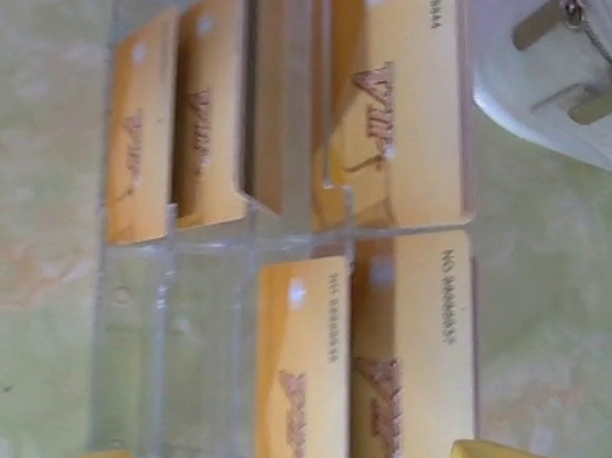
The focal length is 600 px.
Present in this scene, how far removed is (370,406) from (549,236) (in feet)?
0.534

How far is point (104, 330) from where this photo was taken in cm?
24.4

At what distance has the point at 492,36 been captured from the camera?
269 millimetres

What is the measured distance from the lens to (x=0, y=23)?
0.251 meters

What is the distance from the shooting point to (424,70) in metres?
0.174

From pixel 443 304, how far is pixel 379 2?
0.316 feet

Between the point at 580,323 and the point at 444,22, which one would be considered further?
the point at 580,323

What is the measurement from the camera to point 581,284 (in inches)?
11.68

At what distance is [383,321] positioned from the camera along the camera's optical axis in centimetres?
17.6

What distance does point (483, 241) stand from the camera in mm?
288

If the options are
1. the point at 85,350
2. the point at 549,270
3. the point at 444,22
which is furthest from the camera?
the point at 549,270

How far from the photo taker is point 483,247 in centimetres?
28.7

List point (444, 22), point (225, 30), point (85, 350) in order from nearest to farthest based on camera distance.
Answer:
point (444, 22), point (225, 30), point (85, 350)

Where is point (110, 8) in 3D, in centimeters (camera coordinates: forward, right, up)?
(26.2, -8.7, 9.7)

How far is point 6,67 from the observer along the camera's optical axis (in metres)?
0.249

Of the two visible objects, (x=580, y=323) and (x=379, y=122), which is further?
(x=580, y=323)

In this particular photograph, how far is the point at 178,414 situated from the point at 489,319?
148 mm

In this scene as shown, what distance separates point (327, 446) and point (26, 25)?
21.3 cm

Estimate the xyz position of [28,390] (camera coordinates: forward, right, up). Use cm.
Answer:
(23.5, -11.2, -6.5)

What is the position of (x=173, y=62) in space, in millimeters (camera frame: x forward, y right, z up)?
(217, -48, 60)

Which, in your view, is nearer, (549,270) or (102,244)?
(102,244)

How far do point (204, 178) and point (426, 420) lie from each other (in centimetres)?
10.9
